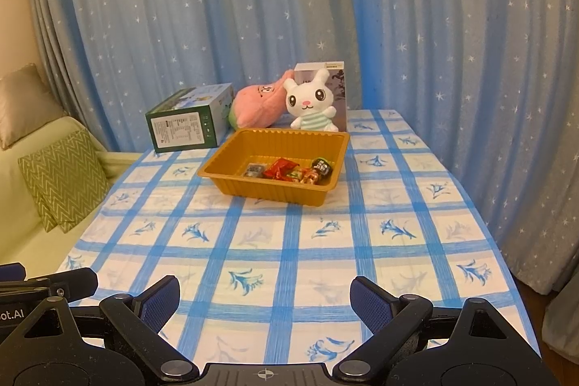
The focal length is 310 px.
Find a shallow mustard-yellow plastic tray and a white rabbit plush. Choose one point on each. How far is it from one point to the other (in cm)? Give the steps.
Shallow mustard-yellow plastic tray: at (251, 145), depth ≈ 73.6 cm
White rabbit plush: at (310, 101), depth ≈ 71.3 cm
Offset across the image ≈ 18.1 cm
Depth offset = 73.6 − 71.3 = 2.3 cm
Straight-line distance = √(offset across the image² + depth offset²) = √(18.1² + 2.3²) = 18.2 cm
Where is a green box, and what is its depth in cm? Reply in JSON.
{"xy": [192, 119], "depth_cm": 79.7}
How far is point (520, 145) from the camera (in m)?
0.79
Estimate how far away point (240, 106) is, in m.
0.84
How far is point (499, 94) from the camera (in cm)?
73.5
